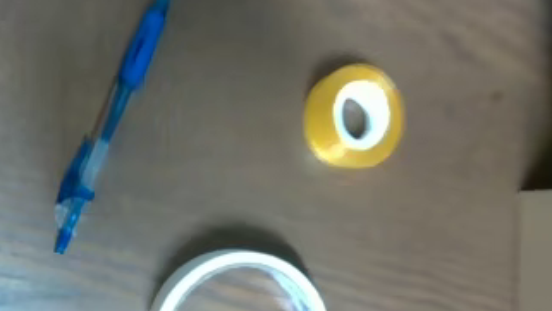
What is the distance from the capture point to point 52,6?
10.81 inches

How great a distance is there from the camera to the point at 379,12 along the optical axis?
343 mm

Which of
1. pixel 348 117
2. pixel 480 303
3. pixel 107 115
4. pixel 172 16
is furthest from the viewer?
pixel 480 303

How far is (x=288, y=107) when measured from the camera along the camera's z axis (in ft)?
1.03

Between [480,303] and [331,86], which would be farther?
[480,303]

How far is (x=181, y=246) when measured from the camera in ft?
0.94

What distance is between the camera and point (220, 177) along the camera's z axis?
0.30m

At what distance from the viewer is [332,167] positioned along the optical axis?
32.2 centimetres

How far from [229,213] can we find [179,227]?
0.091 ft

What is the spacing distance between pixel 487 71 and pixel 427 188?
0.09 m

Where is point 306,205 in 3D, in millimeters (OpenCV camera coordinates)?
(17, 28, 314)

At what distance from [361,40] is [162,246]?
16.7 centimetres

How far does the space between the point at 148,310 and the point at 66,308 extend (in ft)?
0.13

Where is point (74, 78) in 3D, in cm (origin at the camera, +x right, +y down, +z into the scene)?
(-10.1, -3.9, 27.5)

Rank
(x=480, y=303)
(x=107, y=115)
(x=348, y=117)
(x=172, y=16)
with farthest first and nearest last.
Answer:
(x=480, y=303)
(x=348, y=117)
(x=172, y=16)
(x=107, y=115)

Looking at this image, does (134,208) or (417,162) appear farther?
(417,162)

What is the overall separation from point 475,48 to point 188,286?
0.782ft

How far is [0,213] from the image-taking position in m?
0.26

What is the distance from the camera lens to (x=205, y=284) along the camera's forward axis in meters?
0.29

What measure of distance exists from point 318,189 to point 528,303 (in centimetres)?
15.1

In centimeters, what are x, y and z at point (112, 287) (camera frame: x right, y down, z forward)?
(-8.1, 6.6, 27.2)

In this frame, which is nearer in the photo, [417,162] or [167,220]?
[167,220]

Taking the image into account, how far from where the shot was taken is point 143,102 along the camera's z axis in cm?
28.7
